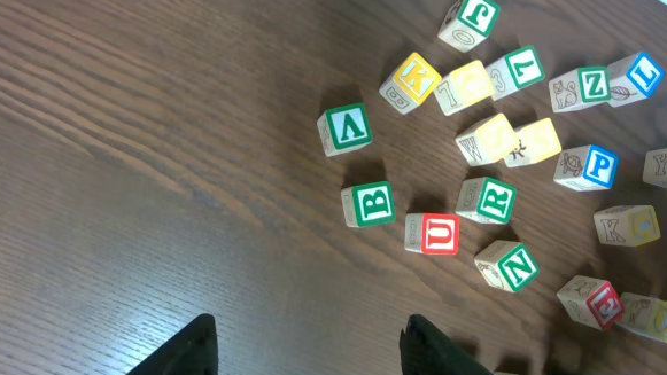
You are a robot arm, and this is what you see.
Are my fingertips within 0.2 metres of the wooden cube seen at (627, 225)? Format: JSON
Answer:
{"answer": false}
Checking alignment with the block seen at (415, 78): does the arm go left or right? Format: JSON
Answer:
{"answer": "right"}
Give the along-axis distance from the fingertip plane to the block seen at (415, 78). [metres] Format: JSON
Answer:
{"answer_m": 0.223}
